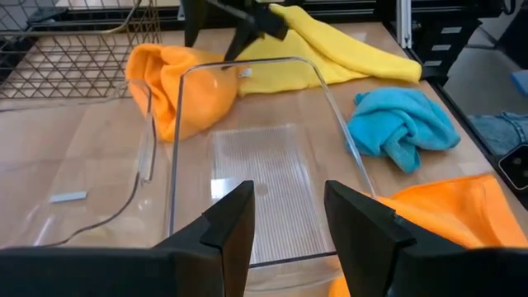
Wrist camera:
**Question:** Is the TCP nearer the turquoise towel at x=400, y=123 or the orange towel at x=158, y=63? Reply in plain English.
**Answer:** That's the turquoise towel.

**Question:** How far is the yellow cloth at x=347, y=60 beyond where the jaws currently end, along the gripper axis? Reply in plain English.
**Answer:** Still 40.4cm.

**Question:** Looking at this wrist-camera photo, should the end effector go up or down to be pointed right at the yellow cloth at x=347, y=60? Reply in plain English.
**Answer:** Camera frame says up.

**Question:** How much left-right adjustment before the fingers are lined up with the yellow cloth at x=347, y=60? Reply in plain English.
**Answer:** Best guess: 13.3cm right.

